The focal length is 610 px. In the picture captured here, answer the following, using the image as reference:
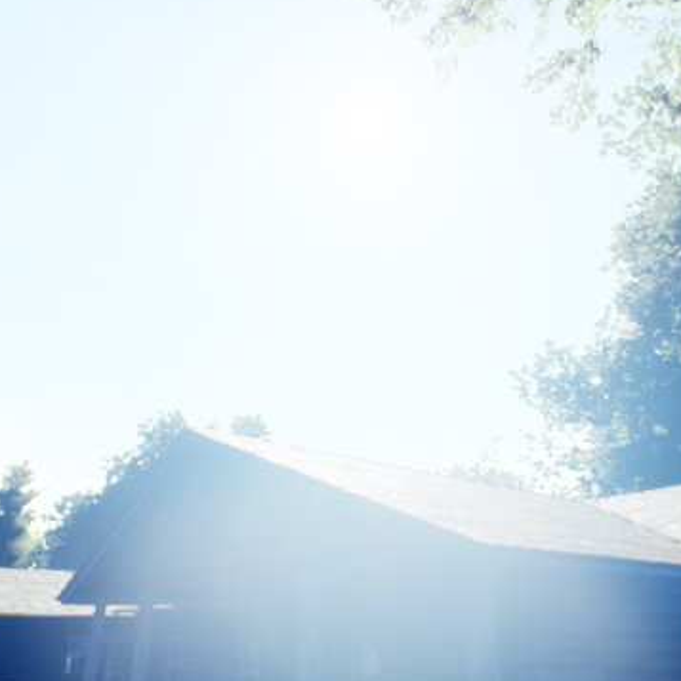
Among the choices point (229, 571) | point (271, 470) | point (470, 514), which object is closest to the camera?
point (470, 514)

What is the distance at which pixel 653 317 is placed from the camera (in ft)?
82.8

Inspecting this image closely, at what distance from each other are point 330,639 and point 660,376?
785 inches

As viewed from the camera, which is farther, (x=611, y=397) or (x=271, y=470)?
(x=611, y=397)

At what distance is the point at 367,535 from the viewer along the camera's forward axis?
6.25 metres

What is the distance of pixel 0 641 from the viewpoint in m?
26.4

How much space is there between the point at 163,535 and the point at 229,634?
8.67 metres

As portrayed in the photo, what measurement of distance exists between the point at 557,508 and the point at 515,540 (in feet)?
20.3

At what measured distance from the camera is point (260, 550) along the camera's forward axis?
309 inches

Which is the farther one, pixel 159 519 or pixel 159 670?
pixel 159 670

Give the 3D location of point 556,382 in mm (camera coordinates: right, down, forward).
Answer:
(10168, 2063, 28132)

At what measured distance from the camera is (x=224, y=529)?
28.9ft

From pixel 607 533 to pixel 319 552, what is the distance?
3.71m

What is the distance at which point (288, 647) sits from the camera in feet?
49.4

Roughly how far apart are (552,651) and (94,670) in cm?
865

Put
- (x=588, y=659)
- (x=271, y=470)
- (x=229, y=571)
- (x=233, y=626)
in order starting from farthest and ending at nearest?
(x=233, y=626)
(x=588, y=659)
(x=229, y=571)
(x=271, y=470)

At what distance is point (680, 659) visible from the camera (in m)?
7.93

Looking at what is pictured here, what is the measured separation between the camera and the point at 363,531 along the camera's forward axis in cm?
632

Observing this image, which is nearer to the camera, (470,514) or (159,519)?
(470,514)

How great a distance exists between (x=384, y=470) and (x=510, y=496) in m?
2.42

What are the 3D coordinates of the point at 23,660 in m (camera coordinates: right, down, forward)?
(-13.75, 14.08, 26.61)

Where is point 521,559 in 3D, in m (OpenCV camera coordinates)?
(1.43, 1.73, 4.64)

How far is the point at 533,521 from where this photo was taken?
6786 mm
